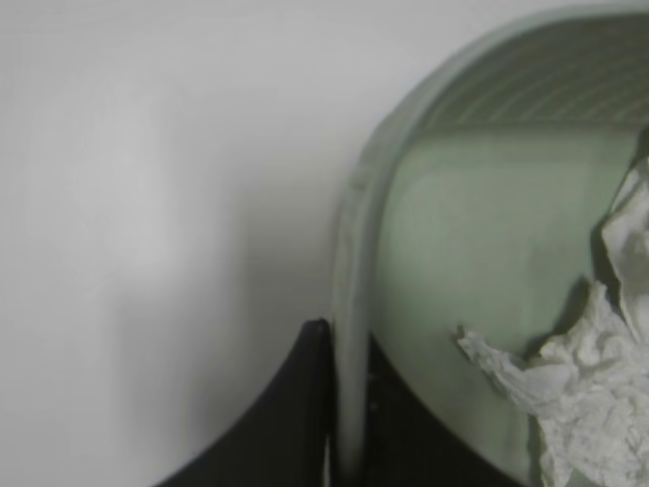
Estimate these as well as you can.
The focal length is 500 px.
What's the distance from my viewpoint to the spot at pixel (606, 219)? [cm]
~20.0 centimetres
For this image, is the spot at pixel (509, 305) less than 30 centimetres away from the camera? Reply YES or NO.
YES
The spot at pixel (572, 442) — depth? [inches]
~7.4 inches
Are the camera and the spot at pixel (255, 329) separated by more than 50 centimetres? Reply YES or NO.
NO
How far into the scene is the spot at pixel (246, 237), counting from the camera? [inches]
~8.3 inches
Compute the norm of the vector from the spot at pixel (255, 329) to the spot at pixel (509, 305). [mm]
~103 millimetres
